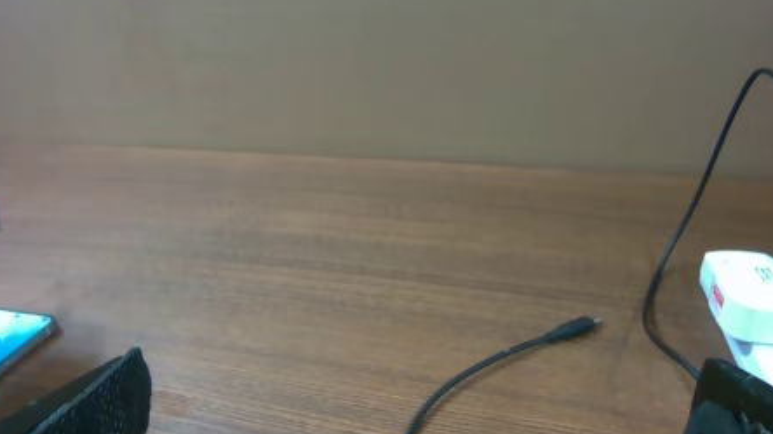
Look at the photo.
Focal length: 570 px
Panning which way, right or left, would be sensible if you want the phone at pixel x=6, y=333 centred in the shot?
left
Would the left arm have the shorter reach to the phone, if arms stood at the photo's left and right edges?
yes
